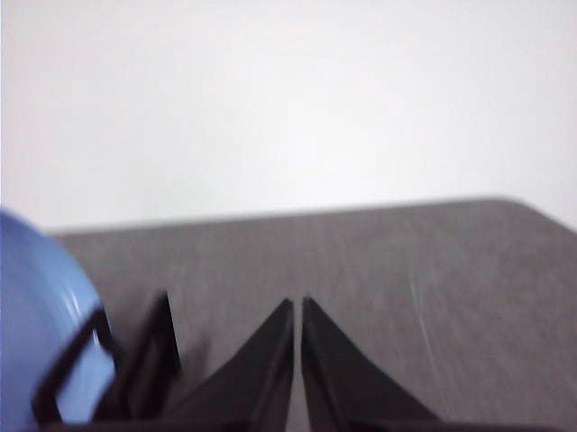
1. Needed: the hand-frame displacement taking the fingertips to the rack at (108, 360). (Unit: cm)
Left by 15.6 cm, then down by 16.5 cm, then forward by 16.9 cm
2. Where is the blue plate at (41, 306) left-right relative to the gripper fingers, and how far in cm?
Left by 21.4 cm
3. Is the gripper going to be short of the blue plate at (41, 306) even after moving 50 cm in the direction it points?
Nope
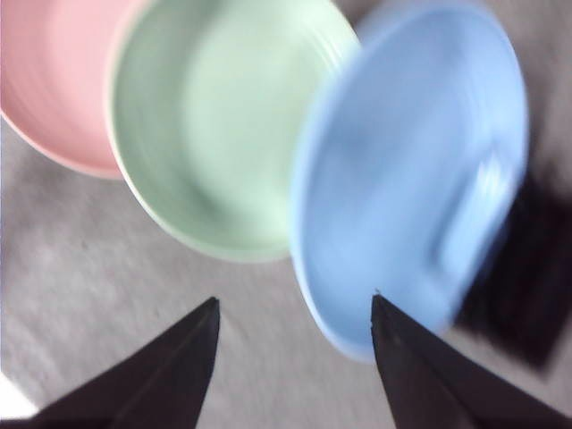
4. Needed: the hand-frame displacement taking the fingertips to the blue plate at (421, 170). (Unit: cm)
Right by 8.0 cm, then up by 0.5 cm, then forward by 14.4 cm
5. Where is the green plate at (227, 121) left-right relative to the gripper fingers, and how far in cm?
Left by 4.9 cm
6. Is the gripper going to be short of the pink plate at (54, 80) even after moving 40 cm in the direction it points?
Nope
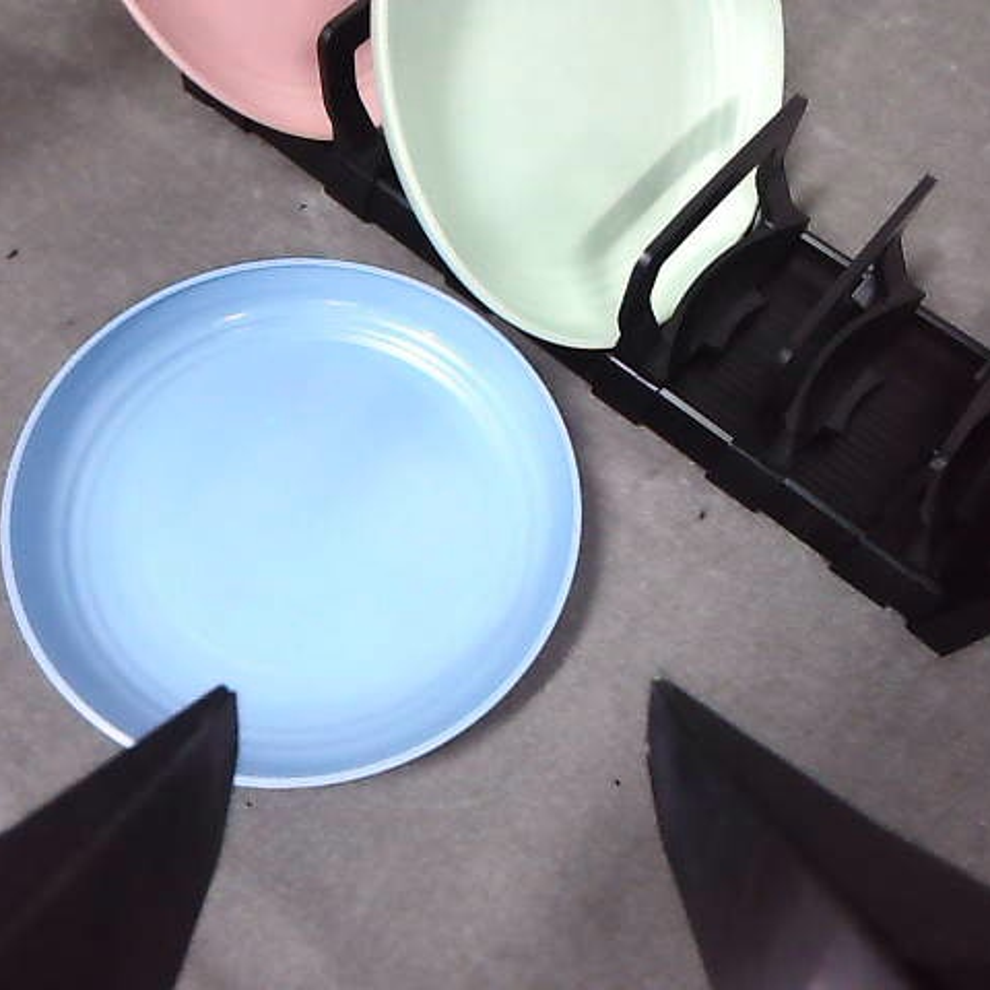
7. Needed: the hand-frame displacement taking the fingertips to the green plate at (568, 145). (Unit: cm)
Right by 4.9 cm, then up by 6.7 cm, then forward by 27.9 cm
8. Where is the blue plate at (289, 518) left-right relative to the gripper fingers, and how far in cm?
Left by 5.6 cm
9. Is the gripper going to be short of the blue plate at (289, 518) even after moving 10 cm in the direction it points?
Yep
